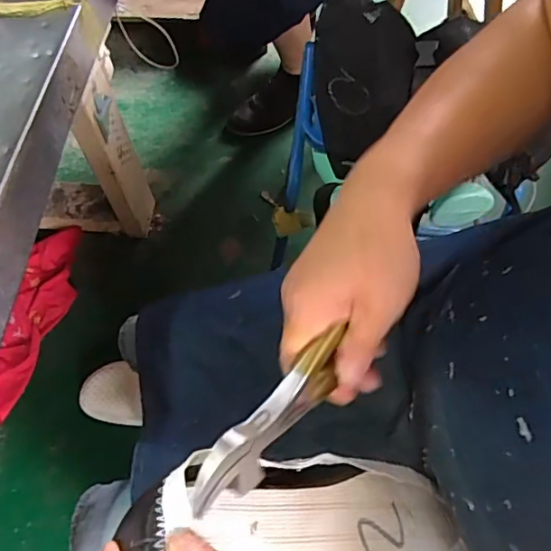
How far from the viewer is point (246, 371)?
1.762ft

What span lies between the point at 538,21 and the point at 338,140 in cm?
30.2

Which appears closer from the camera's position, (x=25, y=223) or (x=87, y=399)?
(x=25, y=223)

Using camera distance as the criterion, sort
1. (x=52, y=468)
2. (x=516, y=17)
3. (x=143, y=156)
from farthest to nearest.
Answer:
(x=143, y=156)
(x=52, y=468)
(x=516, y=17)

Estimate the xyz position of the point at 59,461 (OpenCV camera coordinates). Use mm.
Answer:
(-395, 335, 982)

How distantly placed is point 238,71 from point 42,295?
74.5cm

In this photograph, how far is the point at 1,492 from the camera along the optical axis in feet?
3.207

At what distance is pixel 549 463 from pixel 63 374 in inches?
37.64

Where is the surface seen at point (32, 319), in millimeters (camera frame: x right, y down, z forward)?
(-507, 90, 1097)

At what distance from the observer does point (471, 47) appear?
0.393 metres

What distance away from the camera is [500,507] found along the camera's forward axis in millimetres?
335

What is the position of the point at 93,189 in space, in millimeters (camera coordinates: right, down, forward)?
(-404, -192, 1155)

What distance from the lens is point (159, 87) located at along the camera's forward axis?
4.598ft

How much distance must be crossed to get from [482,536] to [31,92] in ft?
1.613

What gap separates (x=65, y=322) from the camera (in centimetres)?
110.7

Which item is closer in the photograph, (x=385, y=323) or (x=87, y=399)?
(x=385, y=323)

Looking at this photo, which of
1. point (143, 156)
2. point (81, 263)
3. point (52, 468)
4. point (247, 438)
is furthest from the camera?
point (143, 156)

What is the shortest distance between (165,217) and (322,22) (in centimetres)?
63.2

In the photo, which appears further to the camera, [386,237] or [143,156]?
[143,156]

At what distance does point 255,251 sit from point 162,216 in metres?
0.229

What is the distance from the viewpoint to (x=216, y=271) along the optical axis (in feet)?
3.957

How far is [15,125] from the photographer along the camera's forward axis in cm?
44.7

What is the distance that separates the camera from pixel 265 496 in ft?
1.082
